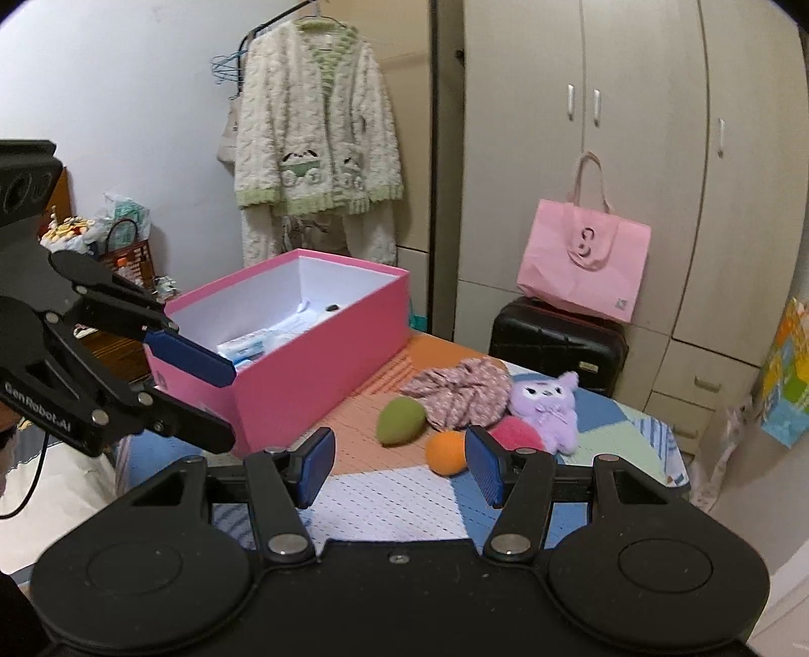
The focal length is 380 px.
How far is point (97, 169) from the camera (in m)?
0.959
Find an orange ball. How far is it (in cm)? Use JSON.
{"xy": [445, 452], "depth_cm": 32.4}
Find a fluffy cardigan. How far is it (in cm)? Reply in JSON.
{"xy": [314, 136], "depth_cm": 95.5}
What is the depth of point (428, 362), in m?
0.503
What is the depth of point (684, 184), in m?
0.696
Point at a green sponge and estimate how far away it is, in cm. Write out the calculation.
Location: (400, 420)
Edge pixels: (380, 444), (420, 403)
Span in the image = √((420 − 380)² + (444 − 403)²) = 57 px
True span ≈ 5.6 cm
Distance = focal length × true span / span in the image = 380 × 5.6 / 57 = 37.3 cm
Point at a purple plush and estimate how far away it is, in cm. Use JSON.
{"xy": [546, 410], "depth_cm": 36.2}
